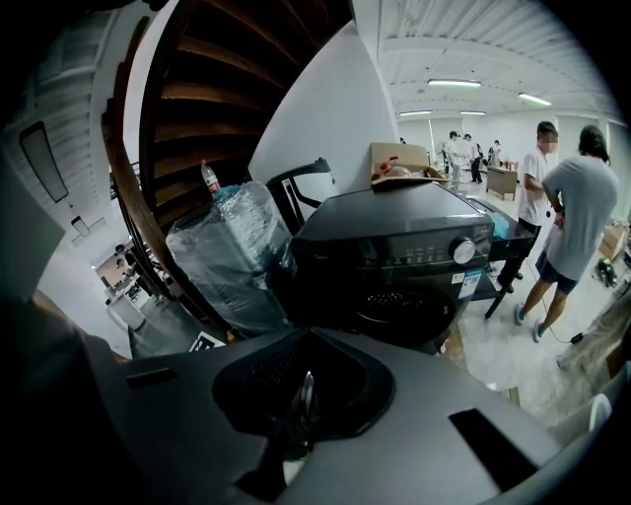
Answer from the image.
The depth of the washer located at [393, 237] is 32.4 centimeters.
The surface at [178, 233] has a depth from the camera of 58.3 centimeters.
Seen from the camera, of the surface at [252, 244] and the surface at [280, 230] the further one is the surface at [280, 230].
